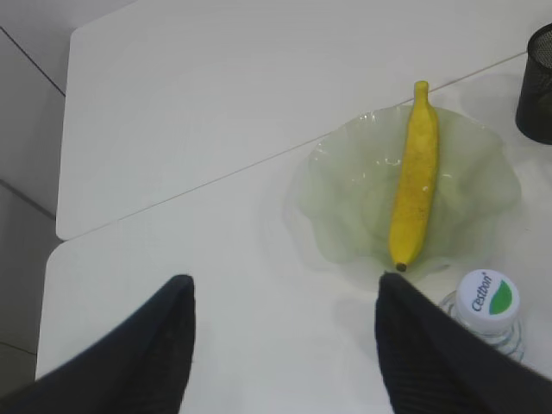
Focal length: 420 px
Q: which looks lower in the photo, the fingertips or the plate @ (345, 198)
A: The fingertips.
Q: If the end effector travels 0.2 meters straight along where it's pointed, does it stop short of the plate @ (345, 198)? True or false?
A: True.
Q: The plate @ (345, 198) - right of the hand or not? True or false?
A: True.
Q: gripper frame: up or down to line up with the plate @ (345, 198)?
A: Down.
